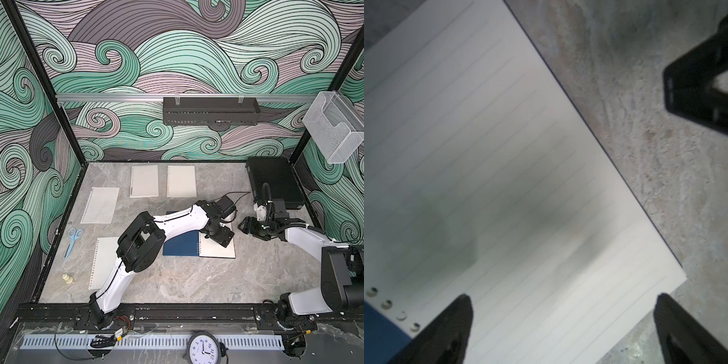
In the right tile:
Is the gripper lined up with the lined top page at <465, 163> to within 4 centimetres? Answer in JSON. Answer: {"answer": false}
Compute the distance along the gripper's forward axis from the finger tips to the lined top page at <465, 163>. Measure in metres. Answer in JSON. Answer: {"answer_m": 0.046}
